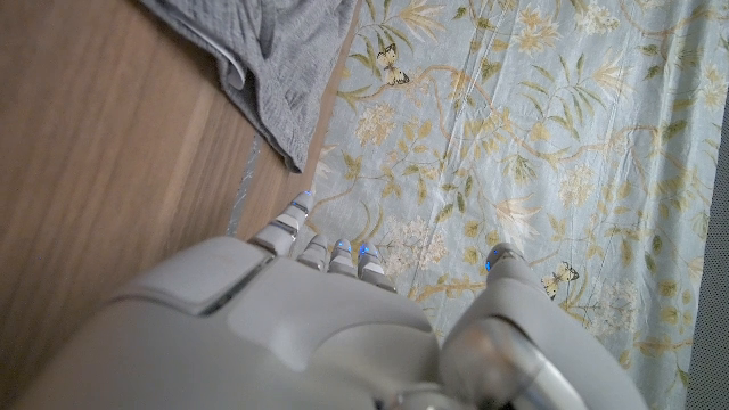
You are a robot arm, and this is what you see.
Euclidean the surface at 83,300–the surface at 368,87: 50.8 cm.
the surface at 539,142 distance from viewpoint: 52.9 cm.
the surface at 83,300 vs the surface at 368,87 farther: The surface at 368,87.
